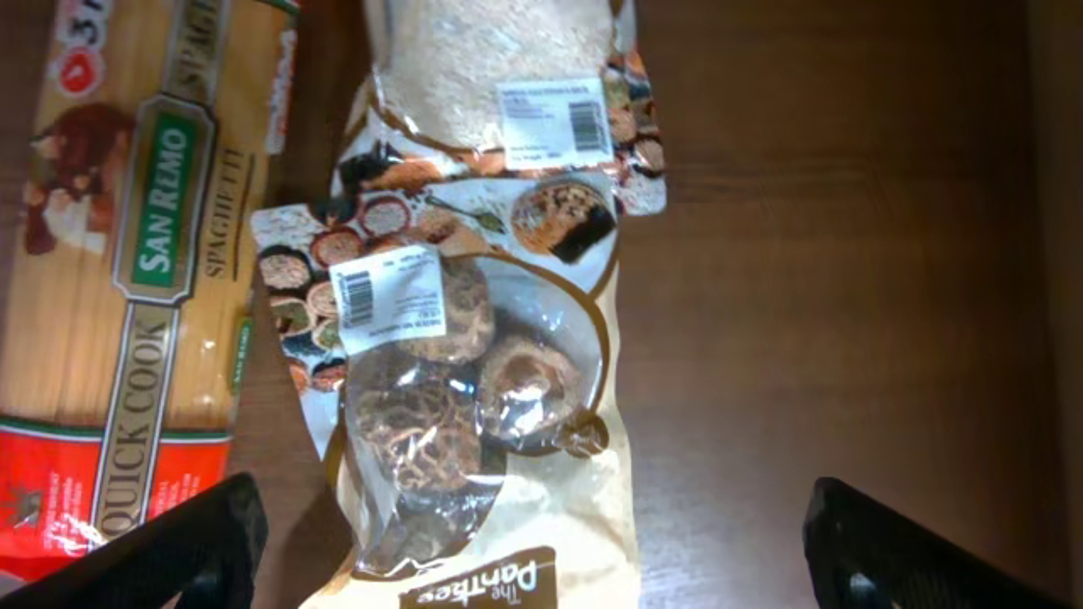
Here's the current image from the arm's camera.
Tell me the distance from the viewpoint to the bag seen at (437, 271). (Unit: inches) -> Close to 9.1 inches.
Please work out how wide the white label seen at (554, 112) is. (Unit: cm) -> Close to 4.8 centimetres.
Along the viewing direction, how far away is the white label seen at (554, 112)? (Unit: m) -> Depth: 0.248 metres.
